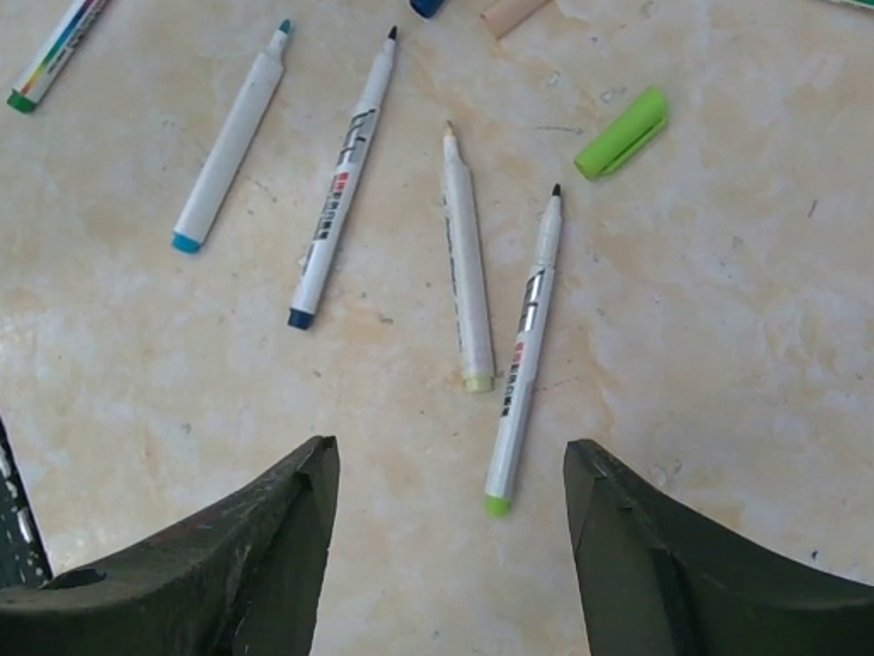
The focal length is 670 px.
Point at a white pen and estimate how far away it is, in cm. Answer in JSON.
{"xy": [365, 116], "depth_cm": 28.0}
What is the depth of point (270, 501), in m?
0.103
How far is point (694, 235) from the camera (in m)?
0.264
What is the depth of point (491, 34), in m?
0.282
